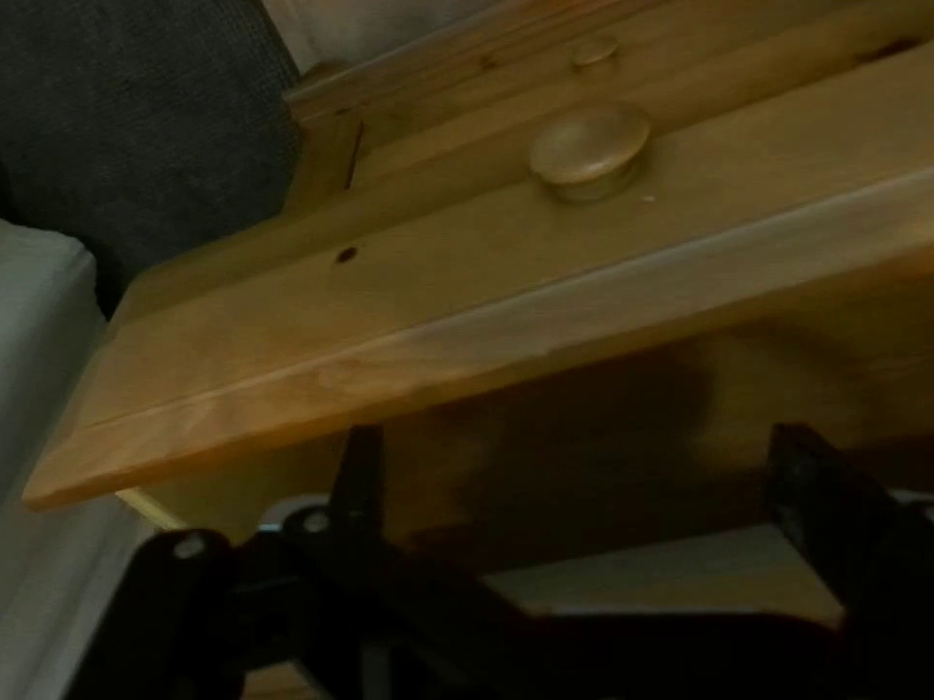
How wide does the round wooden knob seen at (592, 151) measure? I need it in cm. about 4.3 centimeters
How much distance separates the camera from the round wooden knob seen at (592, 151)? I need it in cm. about 25.1 centimeters
